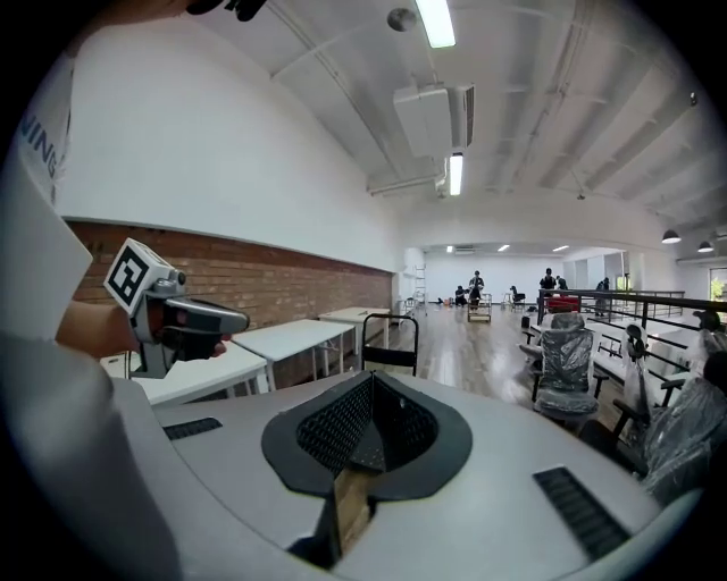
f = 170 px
Input: Camera-to-pixel (292, 222) range? Answer in a sentence.
Output: Pixel (292, 222) lies at roughly 1.39 m from the camera.
Input: Give me the range from the camera to pixel (287, 161). Answer in a sentence.
Output: Judging by eye, pixel (287, 161) is 1.26 m from the camera.
Input: Measure how far pixel (370, 306) and pixel (287, 161) are from each other. Answer in a sentence.
Output: The direct distance between pixel (370, 306) and pixel (287, 161) works out to 2.61 m.
Input: I want to know how far pixel (376, 196) is from pixel (222, 257). Answer in a sentence.
Output: A string stretched from pixel (376, 196) to pixel (222, 257) would measure 2.91 m.
Input: What is the distance between the camera and pixel (511, 211)? Answer in a sentence.
Output: Judging by eye, pixel (511, 211) is 3.20 m from the camera.
Input: quick q: pixel (376, 196) farther from cam than pixel (222, 257)? Reply YES or NO.
Output: YES
Input: Is pixel (370, 306) less than 1.3 m away from where the picture was taken? Reply YES or NO.
Output: NO
